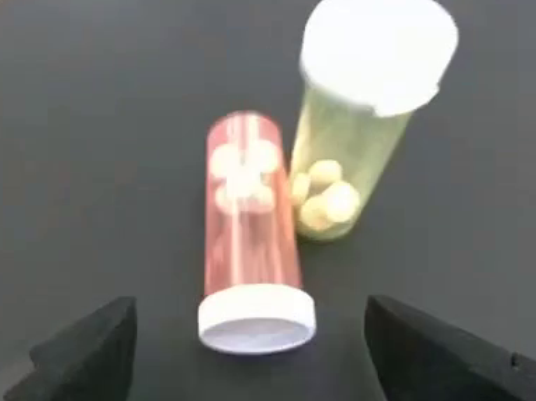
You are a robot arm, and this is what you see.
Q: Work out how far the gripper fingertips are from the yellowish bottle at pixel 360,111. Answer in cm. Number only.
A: 5.2
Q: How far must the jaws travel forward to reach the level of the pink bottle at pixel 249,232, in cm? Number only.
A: 0.6
